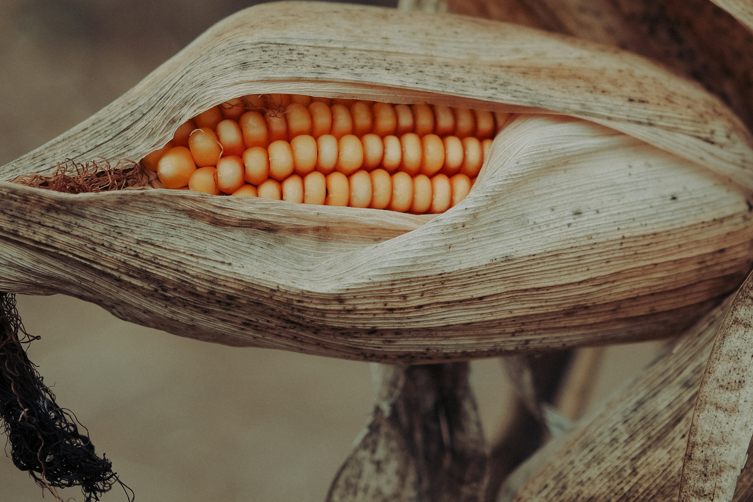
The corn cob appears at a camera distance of 23.7 centimeters.
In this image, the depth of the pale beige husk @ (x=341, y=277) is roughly 21.6 centimeters.
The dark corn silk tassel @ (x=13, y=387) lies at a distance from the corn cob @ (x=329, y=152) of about 8.5 centimeters.
